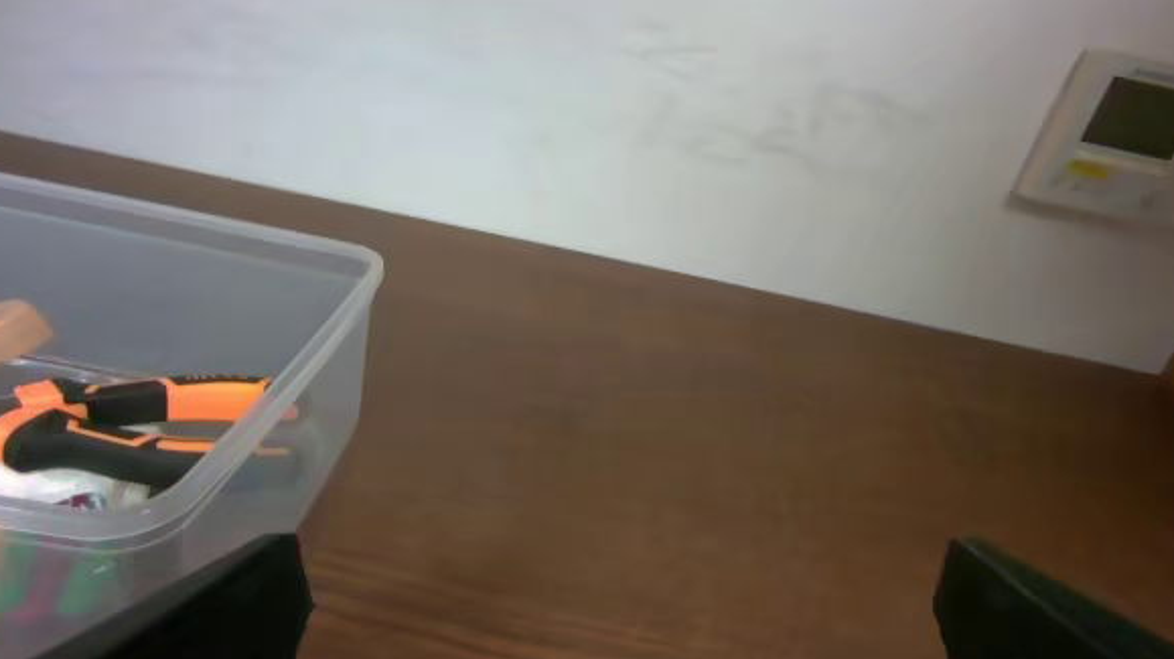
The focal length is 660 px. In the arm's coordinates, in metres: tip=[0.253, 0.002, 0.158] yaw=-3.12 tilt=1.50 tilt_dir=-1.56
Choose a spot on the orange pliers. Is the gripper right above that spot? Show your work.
Orange pliers: at (49, 428)
Going straight down, the gripper lands: below the image
Gap right in the image ~ -0.192 m
Gap up in the image ~ 0.125 m
Image right, in the arm's axes = (cos(yaw), sin(yaw)) = (cos(-3.12), sin(-3.12)) = (-1.000, -0.022)
Image up, in the arm's axes = (-sin(yaw), cos(yaw)) = (0.022, -1.000)
Move = gap right * image right + gap up * image up = -0.192 * (-1.000, -0.022) + 0.125 * (0.022, -1.000) = (0.195, -0.121) m
Goal = tip + move = (0.253, 0.002) + (0.195, -0.121) = (0.448, -0.119) m
Distance to move = sqrt(0.195**2 + (-0.121)**2) = 0.229 m
Lined up (within 0.02 m)? 0.229 >= 0.02, so no
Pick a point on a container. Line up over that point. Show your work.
Container: at (177, 290)
Going straight down, the gripper lands: below the image
Gap right in the image ~ -0.205 m
Gap up in the image ~ 0.228 m
Image right, in the arm's axes = (cos(yaw), sin(yaw)) = (cos(-3.12), sin(-3.12)) = (-1.000, -0.022)
Image up, in the arm's axes = (-sin(yaw), cos(yaw)) = (0.022, -1.000)
Move = gap right * image right + gap up * image up = -0.205 * (-1.000, -0.022) + 0.228 * (0.022, -1.000) = (0.210, -0.223) m
Goal = tip + move = (0.253, 0.002) + (0.210, -0.223) = (0.463, -0.221) m
Distance to move = sqrt(0.210**2 + (-0.223)**2) = 0.306 m
Lined up to begin with (within 0.02 m)? 0.306 >= 0.02, so no
